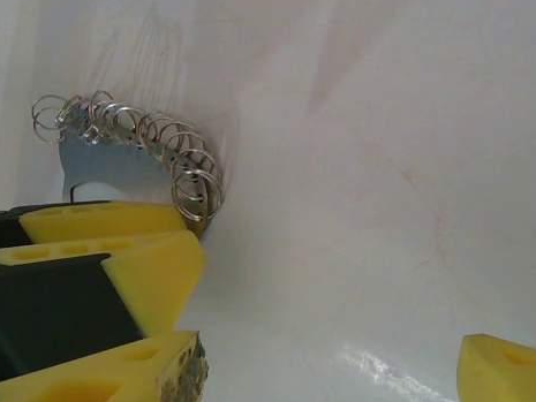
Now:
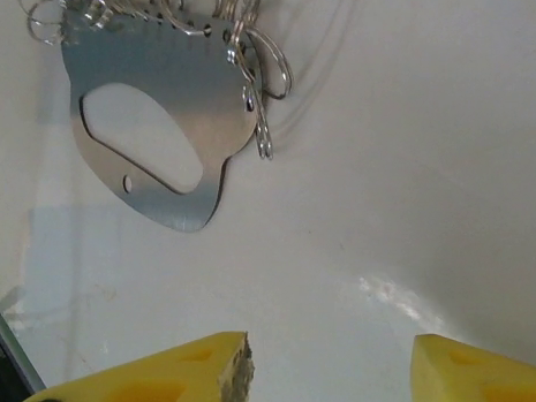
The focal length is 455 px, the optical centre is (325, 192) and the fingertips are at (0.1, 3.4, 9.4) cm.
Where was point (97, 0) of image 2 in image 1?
[93, 127]
